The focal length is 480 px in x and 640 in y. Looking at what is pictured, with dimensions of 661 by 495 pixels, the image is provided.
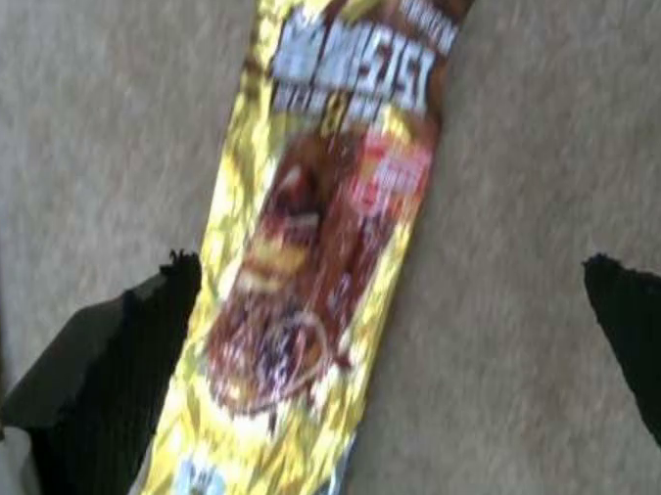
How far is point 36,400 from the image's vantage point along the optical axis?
0.078 m

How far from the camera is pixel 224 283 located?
0.608 feet

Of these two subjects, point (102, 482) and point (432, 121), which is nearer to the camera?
point (102, 482)

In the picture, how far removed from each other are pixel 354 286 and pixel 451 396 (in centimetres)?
5.0

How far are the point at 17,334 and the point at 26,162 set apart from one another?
65 millimetres

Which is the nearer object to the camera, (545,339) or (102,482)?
(102,482)

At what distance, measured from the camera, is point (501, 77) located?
0.164 m

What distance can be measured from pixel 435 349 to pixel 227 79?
0.116 m

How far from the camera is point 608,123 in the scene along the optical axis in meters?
0.155

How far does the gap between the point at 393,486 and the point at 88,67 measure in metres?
0.188

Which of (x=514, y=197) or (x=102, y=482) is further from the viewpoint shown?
(x=514, y=197)

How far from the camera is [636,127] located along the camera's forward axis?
0.152 m

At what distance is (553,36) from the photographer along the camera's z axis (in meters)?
0.158

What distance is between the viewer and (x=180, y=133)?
206 mm

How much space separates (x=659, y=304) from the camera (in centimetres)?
9.5

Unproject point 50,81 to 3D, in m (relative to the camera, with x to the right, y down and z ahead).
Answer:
(-0.126, -0.056, 0.225)

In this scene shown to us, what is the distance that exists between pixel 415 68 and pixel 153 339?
0.110 metres

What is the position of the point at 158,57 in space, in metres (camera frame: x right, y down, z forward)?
(-0.071, -0.059, 0.206)

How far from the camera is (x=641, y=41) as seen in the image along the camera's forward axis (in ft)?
0.491

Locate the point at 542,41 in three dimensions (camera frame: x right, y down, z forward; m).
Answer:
(0.072, -0.052, 0.159)
